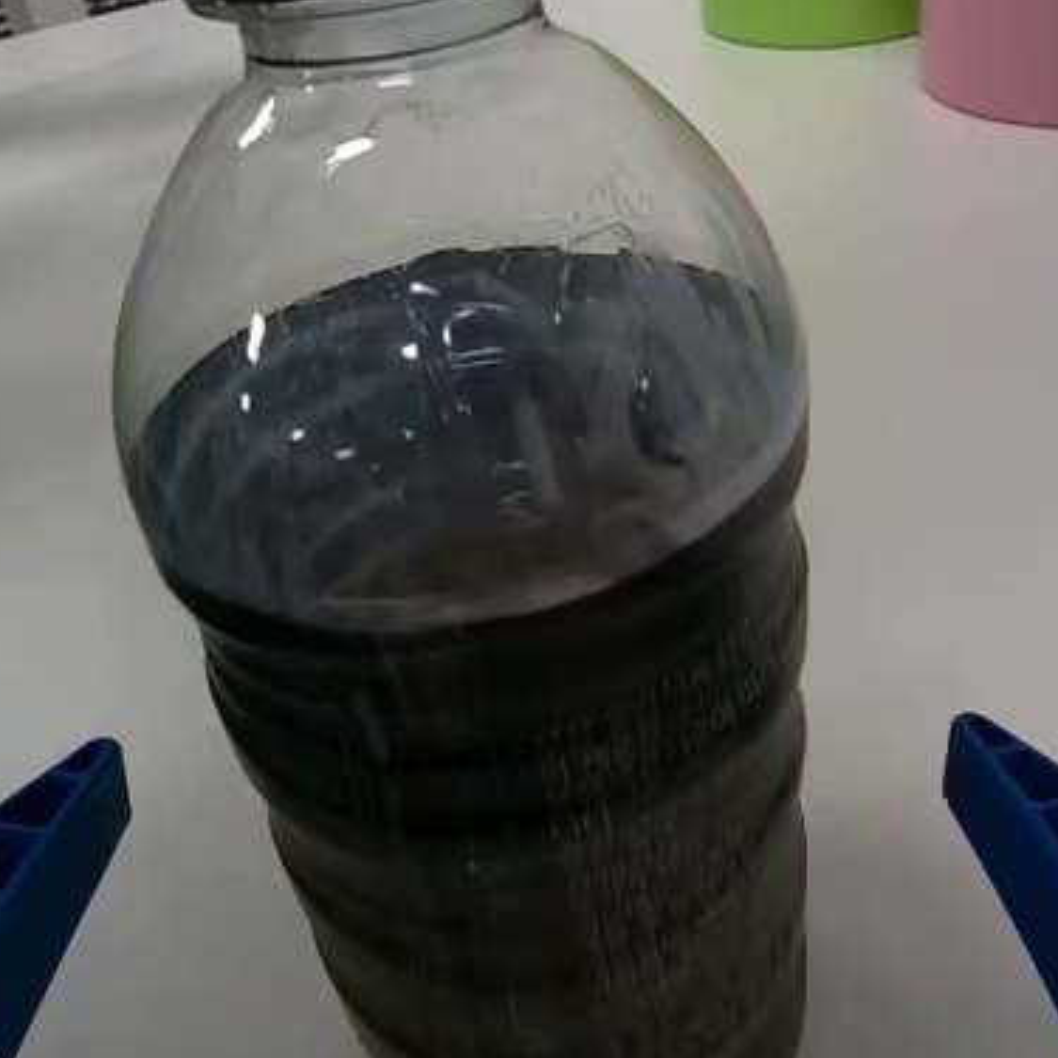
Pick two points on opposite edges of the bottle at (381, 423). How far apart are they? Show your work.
Actual span ≈ 6.4 cm
Edges: (117, 423), (805, 423)
Span in pixels = 805 - 117 = 688 px
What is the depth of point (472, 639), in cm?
9.1
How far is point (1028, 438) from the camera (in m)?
0.288
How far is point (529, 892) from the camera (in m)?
0.108
